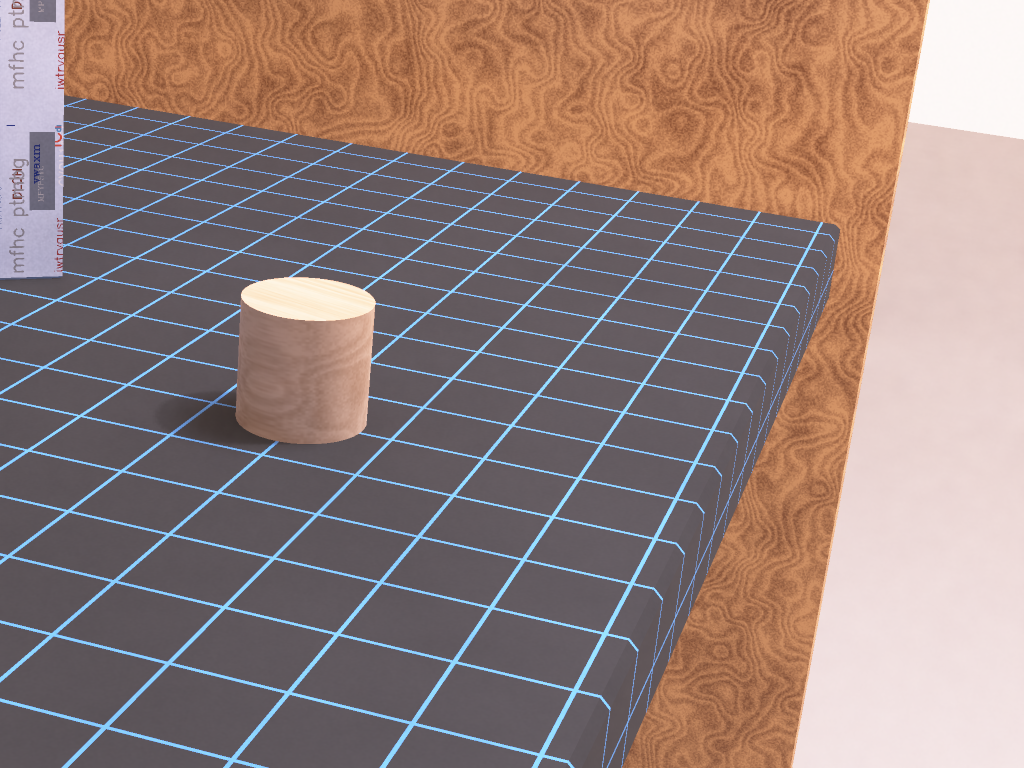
For the log: distance between the cylinder located at (304, 360) and the spot at pixel (37, 61) in cm? Number only.
Answer: 13.6
For the log: distance between the spot at pixel (82, 14) and the spot at pixel (355, 304) in cm? Number only.
Answer: 49.4
For the log: distance between the spot at pixel (14, 5) and the spot at pixel (316, 395) in cm? Number only.
Answer: 14.8
For the log: distance between the spot at pixel (559, 101) and the spot at pixel (207, 385) in cm? Number only.
Answer: 39.2
